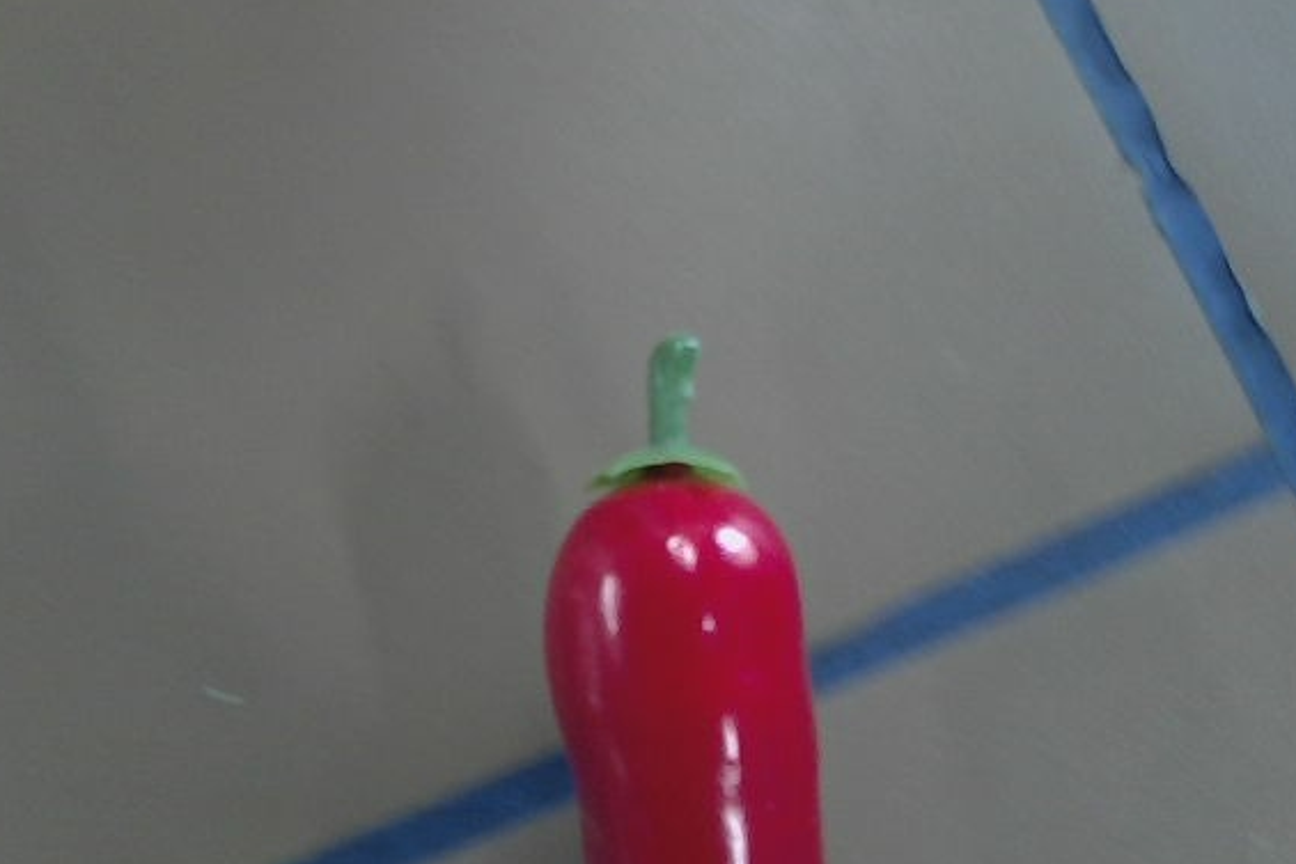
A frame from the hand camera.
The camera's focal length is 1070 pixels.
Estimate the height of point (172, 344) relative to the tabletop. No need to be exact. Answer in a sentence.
It's 0 mm up.
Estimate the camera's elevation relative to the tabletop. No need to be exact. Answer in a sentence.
It's 207 mm up.
